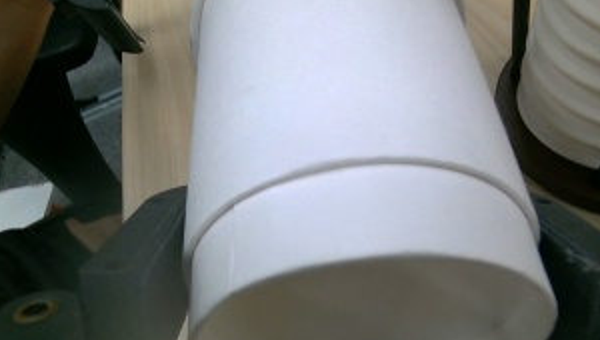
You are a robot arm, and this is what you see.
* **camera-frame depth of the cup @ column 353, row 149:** 54 mm
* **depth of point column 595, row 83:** 142 mm
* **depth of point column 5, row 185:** 1145 mm
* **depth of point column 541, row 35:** 161 mm
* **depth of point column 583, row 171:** 173 mm
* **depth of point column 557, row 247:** 66 mm
